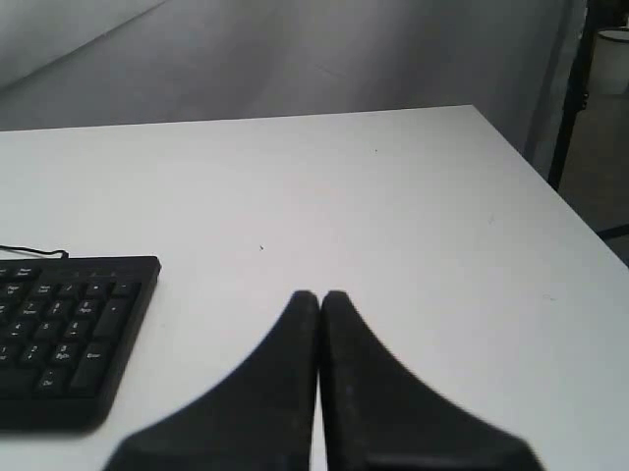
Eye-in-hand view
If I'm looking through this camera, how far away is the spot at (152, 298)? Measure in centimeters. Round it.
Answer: About 39 cm
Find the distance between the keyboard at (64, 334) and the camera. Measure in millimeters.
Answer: About 330 mm
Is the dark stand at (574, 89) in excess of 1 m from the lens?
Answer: Nope
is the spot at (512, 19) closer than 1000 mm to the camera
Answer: Yep
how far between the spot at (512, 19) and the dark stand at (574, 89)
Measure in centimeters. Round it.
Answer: About 16 cm
